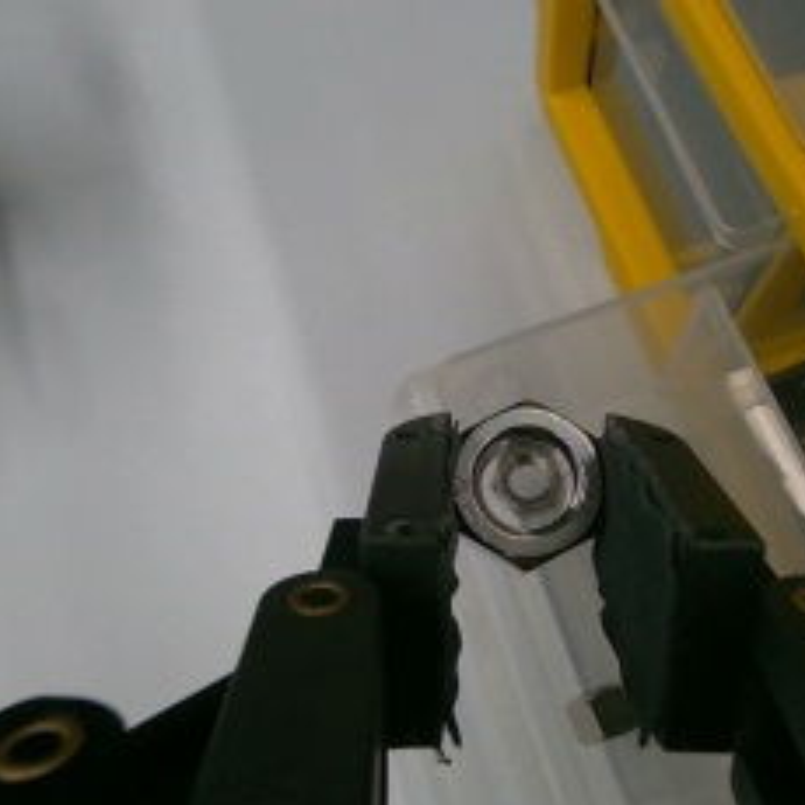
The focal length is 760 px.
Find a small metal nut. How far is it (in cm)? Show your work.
Position in the image: (526, 456)
Edge pixels: (466, 442), (589, 524)
Apparent size = √((589 − 466)² + (524 − 442)²) = 148 px
Actual size ≈ 1.8 cm
Depth = focal length × actual size ÷ apparent size = 760 × 1.8 ÷ 148 = 9.2 cm
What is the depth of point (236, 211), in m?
0.314
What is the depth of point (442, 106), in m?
0.322
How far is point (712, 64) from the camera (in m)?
0.179
